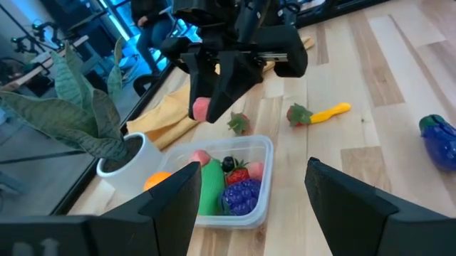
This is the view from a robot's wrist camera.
In gripper-forward terms, how far away is the white plant pot seen at column 127, row 178 from the tips? Roughly is fine. Use a full sentence.
Measured along the approach axis, the fingertips are short of the white plant pot seen at column 127, row 178 by 21 cm.
How much up-down offset separates the white plant pot seen at column 127, row 178 from the TCP's approach line in the tool frame? Roughly is fine. Use a full sentence.
The up/down move of the end effector in its own frame that lines it up with the white plant pot seen at column 127, row 178 is 13 cm down.
How far is the white plant pot seen at column 127, row 178 laterally from where the fingertips are? Roughly is fine. Use a full sentence.
In the left-right direction, the white plant pot seen at column 127, row 178 is displaced from the claw by 17 cm to the left.
